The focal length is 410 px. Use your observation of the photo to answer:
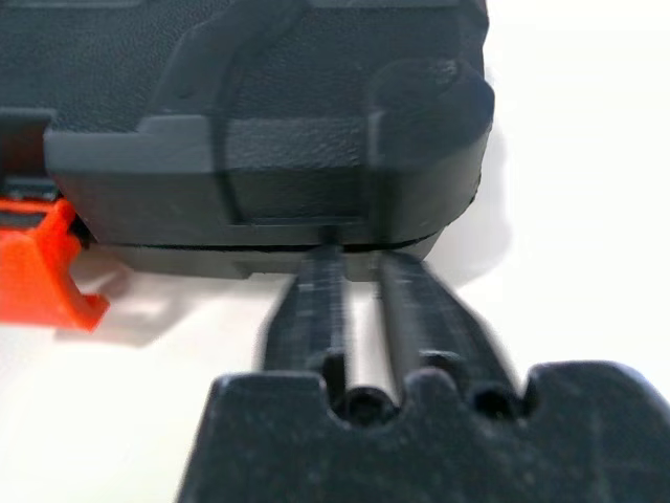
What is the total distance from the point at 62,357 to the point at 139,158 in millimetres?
75

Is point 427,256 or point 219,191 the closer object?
point 219,191

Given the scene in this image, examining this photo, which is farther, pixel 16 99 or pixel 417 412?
pixel 16 99

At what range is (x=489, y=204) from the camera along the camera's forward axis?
0.14m

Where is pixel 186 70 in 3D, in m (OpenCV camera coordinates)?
(-0.033, -0.041, 0.094)

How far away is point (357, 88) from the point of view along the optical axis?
3.52 inches

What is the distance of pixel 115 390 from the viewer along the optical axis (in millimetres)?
117

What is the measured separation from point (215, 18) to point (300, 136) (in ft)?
0.16

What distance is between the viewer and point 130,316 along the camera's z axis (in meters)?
0.13

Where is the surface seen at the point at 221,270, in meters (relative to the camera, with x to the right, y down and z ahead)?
(-0.032, 0.006, 0.119)

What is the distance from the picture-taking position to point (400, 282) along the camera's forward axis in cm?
8.7

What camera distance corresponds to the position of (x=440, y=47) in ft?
0.32

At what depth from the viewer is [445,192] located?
0.09m

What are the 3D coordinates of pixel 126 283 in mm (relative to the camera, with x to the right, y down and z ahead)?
(-67, 11, 134)

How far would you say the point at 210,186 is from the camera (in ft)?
0.28

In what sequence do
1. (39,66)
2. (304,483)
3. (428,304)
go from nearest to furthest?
(304,483)
(428,304)
(39,66)

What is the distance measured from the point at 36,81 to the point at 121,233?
4.1 cm

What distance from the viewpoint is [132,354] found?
0.400ft

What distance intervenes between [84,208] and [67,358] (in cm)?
5.4

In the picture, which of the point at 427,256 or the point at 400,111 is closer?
the point at 400,111

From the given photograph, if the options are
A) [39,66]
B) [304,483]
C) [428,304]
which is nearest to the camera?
[304,483]

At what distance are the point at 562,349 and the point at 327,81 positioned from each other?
0.09m

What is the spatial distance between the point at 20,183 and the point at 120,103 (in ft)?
0.13
